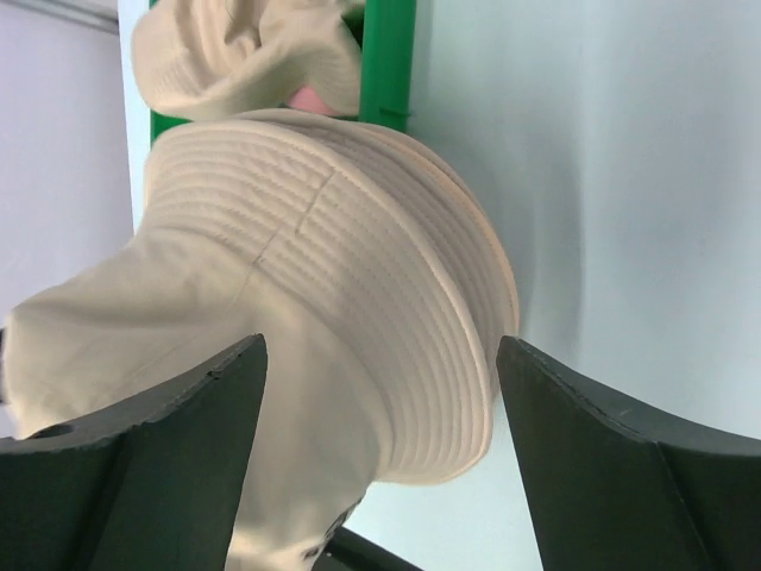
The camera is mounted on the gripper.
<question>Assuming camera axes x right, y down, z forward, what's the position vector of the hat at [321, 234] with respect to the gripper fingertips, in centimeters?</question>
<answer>(-2.4, -3.7, 4.3)</answer>
